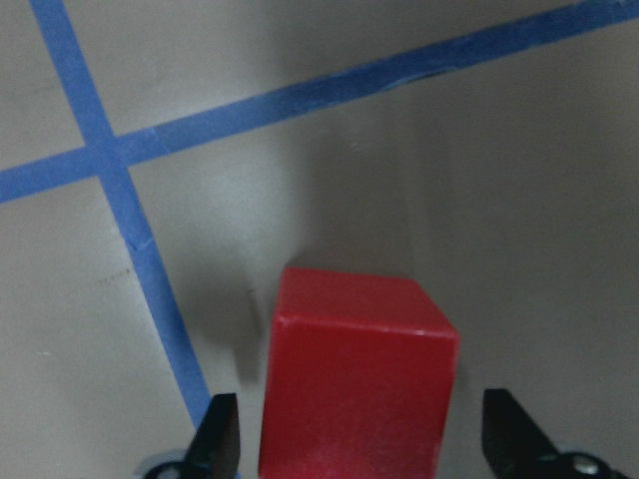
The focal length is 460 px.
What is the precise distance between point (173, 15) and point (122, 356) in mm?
117

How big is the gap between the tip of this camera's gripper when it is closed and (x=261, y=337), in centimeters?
4.2

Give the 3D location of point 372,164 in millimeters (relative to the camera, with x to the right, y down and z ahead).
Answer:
(16, -25, 155)

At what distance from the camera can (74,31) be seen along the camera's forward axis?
144 millimetres

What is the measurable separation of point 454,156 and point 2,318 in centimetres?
16.6

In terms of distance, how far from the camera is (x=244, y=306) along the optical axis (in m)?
0.163

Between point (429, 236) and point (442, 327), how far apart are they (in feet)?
0.149

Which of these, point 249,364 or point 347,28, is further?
point 249,364

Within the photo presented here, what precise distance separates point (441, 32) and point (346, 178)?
5.5 cm

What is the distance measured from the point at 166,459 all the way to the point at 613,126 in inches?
7.87

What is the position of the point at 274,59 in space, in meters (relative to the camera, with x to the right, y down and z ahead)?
(-0.016, -0.057, 0.148)

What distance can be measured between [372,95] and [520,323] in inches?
3.86

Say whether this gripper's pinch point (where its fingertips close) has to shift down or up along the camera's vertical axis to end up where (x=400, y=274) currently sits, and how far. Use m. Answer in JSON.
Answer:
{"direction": "up", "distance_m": 0.046}

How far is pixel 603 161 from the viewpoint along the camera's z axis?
0.521 ft

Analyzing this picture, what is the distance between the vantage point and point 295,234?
0.522ft

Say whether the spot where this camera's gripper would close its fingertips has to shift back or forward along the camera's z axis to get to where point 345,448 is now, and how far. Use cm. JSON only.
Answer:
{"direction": "back", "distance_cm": 3.4}

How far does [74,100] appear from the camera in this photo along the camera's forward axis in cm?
14.8

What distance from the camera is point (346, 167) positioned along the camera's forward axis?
15.5 cm

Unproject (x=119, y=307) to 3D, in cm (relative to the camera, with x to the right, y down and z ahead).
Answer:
(-7.1, 2.4, 16.1)

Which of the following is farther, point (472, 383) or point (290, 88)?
point (472, 383)

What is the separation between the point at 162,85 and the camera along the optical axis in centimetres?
14.8

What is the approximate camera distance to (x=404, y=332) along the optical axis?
121mm

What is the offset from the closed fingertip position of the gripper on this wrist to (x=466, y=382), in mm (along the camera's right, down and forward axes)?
(42, -4, 13)

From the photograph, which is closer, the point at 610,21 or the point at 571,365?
the point at 610,21

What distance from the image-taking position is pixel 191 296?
16.2 centimetres
